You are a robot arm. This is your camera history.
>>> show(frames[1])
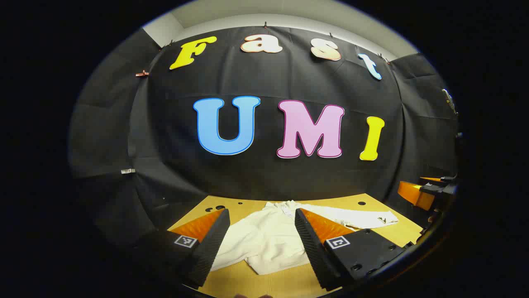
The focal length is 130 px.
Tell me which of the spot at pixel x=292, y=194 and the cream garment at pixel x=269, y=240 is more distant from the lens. the spot at pixel x=292, y=194
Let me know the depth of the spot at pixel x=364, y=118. about 52.8 cm
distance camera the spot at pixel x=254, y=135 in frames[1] about 58.5 cm
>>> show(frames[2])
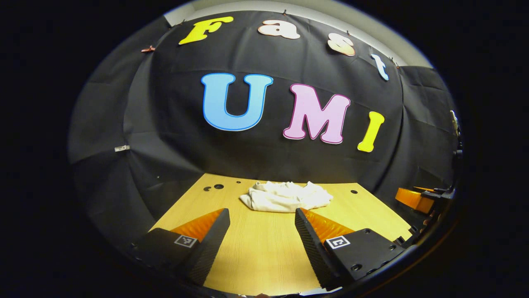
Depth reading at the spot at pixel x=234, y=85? about 46.3 cm
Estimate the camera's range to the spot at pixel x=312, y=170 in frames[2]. about 62.8 cm
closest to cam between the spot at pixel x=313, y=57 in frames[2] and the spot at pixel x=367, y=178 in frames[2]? the spot at pixel x=313, y=57 in frames[2]
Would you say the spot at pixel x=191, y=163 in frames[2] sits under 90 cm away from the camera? yes
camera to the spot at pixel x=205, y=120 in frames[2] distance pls about 53.3 cm
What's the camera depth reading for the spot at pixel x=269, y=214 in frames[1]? about 54.8 cm
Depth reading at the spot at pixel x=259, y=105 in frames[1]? about 55.5 cm
